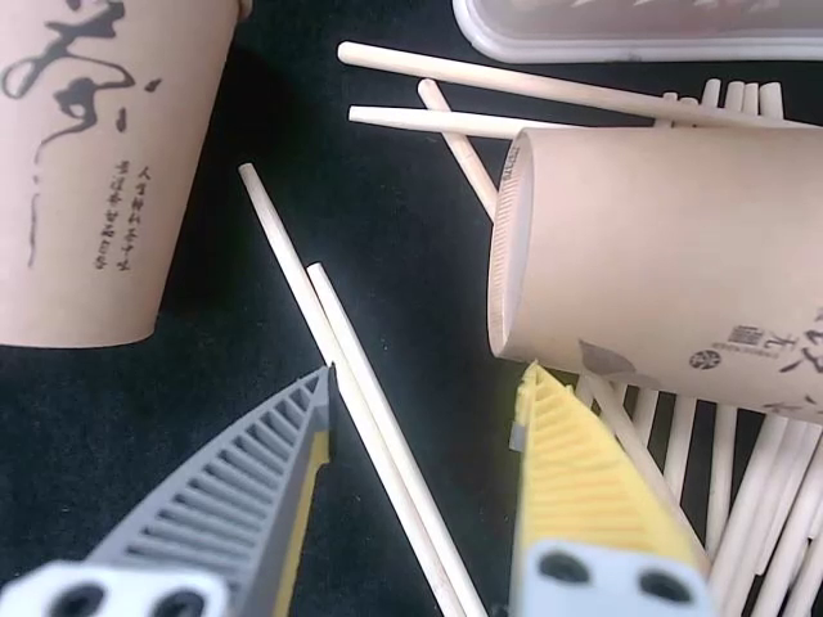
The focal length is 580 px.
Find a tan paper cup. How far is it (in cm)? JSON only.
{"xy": [659, 253], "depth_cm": 11.3}
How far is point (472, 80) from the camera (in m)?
0.172
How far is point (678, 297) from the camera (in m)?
0.113
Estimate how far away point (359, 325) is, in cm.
17.4
